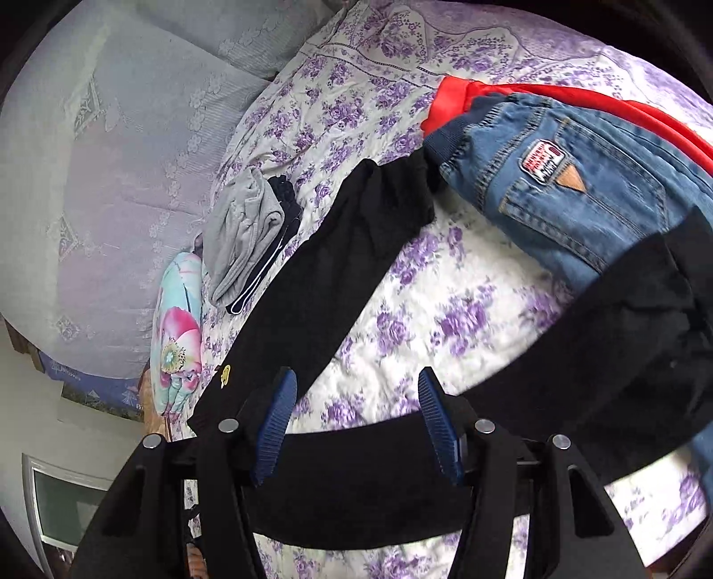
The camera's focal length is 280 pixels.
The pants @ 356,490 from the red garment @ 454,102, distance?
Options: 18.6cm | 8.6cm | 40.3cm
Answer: 40.3cm
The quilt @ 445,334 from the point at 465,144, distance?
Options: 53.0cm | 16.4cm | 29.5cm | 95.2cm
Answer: 16.4cm
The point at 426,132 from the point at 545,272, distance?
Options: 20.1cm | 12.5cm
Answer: 20.1cm
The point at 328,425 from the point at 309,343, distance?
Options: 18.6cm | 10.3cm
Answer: 10.3cm
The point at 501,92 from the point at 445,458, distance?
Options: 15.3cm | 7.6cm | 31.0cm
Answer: 31.0cm
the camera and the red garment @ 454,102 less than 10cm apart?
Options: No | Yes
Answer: No
